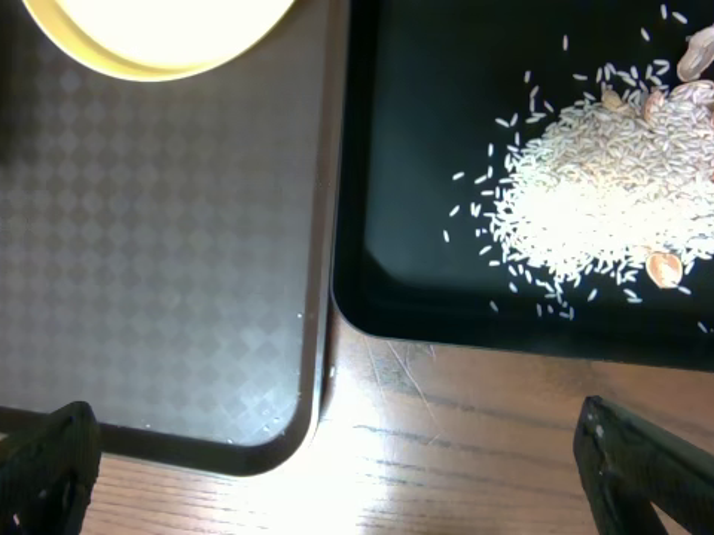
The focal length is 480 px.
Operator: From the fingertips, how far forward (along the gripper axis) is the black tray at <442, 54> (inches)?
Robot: 7.9
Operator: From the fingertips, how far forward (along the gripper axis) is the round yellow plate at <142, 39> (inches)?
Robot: 9.0
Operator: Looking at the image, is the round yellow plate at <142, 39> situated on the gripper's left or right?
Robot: left
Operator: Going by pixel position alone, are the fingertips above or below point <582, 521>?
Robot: above
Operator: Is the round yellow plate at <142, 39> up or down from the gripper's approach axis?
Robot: up
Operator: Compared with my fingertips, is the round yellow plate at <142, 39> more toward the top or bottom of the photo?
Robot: top
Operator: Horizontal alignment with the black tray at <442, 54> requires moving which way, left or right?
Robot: right
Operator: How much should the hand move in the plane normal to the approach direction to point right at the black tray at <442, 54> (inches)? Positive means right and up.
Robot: 2.3, 2.7
